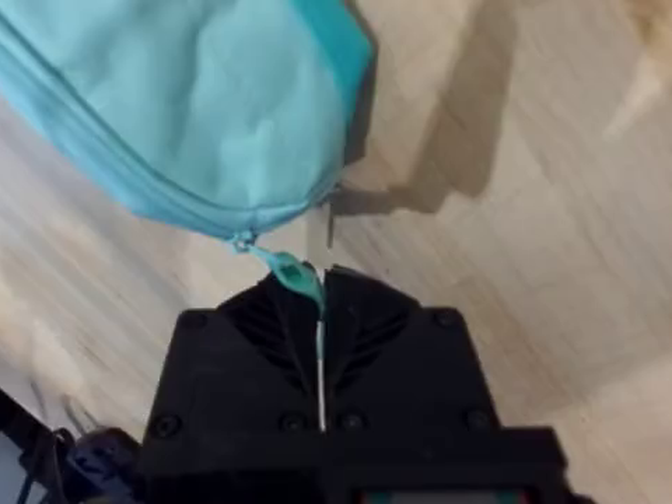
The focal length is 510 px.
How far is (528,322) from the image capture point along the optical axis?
0.240m

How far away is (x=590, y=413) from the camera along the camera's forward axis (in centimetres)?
26.2

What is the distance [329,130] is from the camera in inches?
6.52

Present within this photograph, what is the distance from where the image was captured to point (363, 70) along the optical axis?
17.9cm

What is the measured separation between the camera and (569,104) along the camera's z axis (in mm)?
184

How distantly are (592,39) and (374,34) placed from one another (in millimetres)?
73

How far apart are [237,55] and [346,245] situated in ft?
0.374

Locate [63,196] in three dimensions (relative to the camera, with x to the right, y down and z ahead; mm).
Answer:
(-143, -29, 263)

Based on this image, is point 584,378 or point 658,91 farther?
point 584,378

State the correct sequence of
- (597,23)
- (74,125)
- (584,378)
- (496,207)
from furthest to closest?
1. (584,378)
2. (496,207)
3. (597,23)
4. (74,125)

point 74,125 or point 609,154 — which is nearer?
point 74,125

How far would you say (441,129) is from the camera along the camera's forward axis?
199 millimetres

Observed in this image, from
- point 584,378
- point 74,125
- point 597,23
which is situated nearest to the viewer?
point 74,125

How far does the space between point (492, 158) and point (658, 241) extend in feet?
0.240

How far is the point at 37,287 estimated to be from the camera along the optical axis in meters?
0.308

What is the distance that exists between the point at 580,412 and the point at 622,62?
172 mm

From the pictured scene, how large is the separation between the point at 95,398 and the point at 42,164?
0.184 metres

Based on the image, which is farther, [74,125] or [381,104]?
[381,104]

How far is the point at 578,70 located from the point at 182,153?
0.445 ft

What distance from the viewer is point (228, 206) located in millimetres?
153

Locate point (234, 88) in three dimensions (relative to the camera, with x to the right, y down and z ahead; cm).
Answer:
(-2.9, -4.7, 14.6)

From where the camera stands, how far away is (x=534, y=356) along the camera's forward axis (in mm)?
250

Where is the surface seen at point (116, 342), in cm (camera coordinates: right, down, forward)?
(-13.8, 5.7, 31.9)
